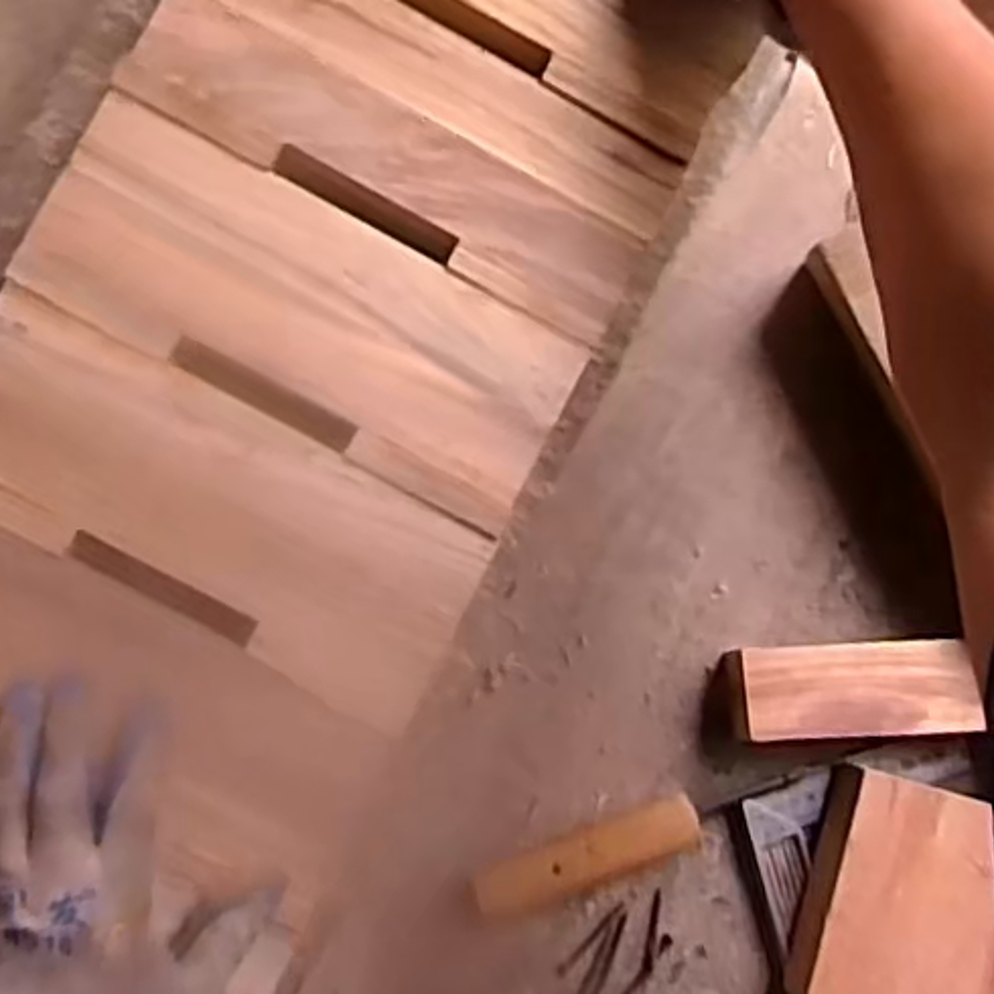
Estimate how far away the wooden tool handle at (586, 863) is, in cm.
61.3
